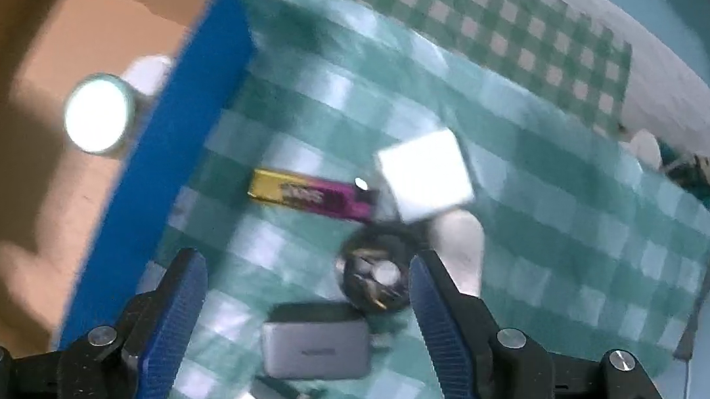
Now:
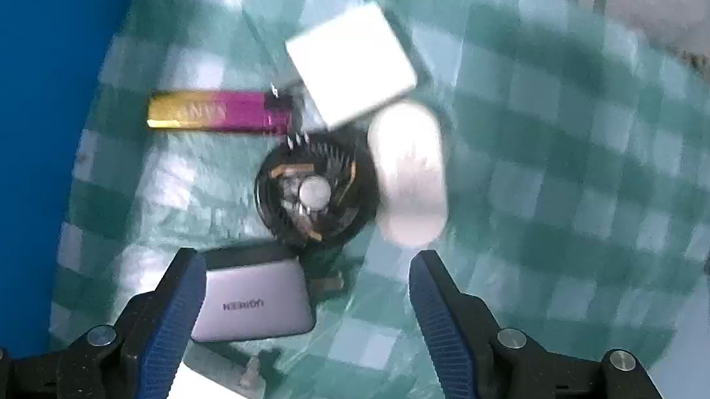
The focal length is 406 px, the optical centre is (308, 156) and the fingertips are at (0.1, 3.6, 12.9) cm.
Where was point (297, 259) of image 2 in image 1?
[365, 321]
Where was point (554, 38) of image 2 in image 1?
[577, 164]
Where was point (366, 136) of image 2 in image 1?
[426, 232]
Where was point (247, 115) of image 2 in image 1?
[336, 202]
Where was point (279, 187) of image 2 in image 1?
[356, 263]
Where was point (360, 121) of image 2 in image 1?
[426, 221]
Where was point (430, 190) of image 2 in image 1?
[469, 278]
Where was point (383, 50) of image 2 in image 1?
[450, 167]
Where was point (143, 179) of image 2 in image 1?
[234, 238]
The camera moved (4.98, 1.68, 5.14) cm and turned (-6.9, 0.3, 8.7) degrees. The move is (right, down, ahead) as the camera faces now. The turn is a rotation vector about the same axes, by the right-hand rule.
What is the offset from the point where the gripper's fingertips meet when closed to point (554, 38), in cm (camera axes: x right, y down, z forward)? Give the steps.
Match in image 1: (577, 164)
Lens distortion: too large to triangulate
Depth ≈ 20.9 cm
Right of the camera ≈ 15.2 cm
Down from the camera ≈ -7.3 cm
Offset = (right, down, depth) − fingertips = (15.2, -7.3, 20.9) − (0.1, 3.6, 12.9) = (15.1, -10.9, 8.0) cm
Between the fingers? no
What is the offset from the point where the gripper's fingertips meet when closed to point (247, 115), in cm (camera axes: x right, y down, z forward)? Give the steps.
Match in image 1: (336, 202)
Lens distortion: small
Without the rotation = (336, 202) rotated by (6.9, -0.3, -8.7) degrees = (337, 149)
Parallax in x = 337 − 247 = 90 px
Pixels from centre = 337 − 308 = 29 px
Depth = (focal length × move right − pixels from centre × move ahead) / parallax = (406 × 4.98 − 29 × 5.14) / 90 = (2021.88 − 149.06) / 90 = 1872.82 / 90 = 20.8 cm
Right of the camera = (x − centre x) × depth / focal length = (247 − 308) × 20.8 / 406 = -3.1 cm
Down from the camera = (y − centre y) × depth / focal length = (115 − 156) × 20.8 / 406 = -2.1 cm
Offset = (right, down, depth) − fingertips = (-3.1, -2.1, 20.8) − (0.1, 3.6, 12.9) = (-3.2, -5.7, 7.9) cm
Between the fingers? no
